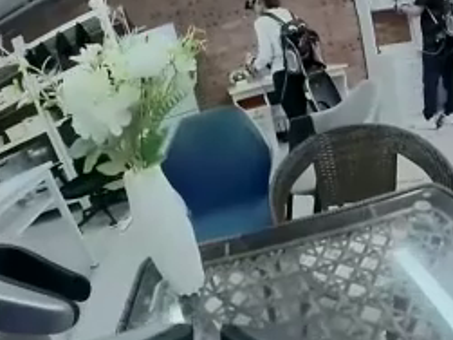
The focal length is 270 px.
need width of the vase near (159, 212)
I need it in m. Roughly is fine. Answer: About 0.07 metres across.
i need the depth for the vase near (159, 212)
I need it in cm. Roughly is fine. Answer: Maybe 35 centimetres.
